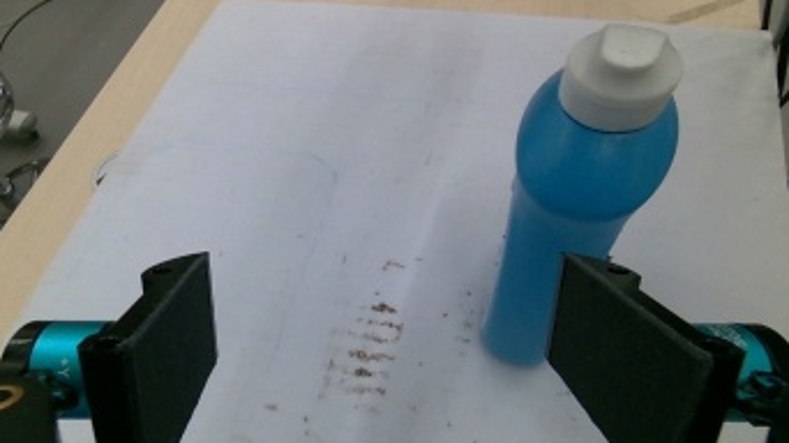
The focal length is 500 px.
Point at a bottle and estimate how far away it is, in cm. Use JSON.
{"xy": [598, 128], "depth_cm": 16.3}
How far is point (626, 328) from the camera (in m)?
0.081
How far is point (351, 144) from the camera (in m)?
0.406
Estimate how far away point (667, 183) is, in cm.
34.7
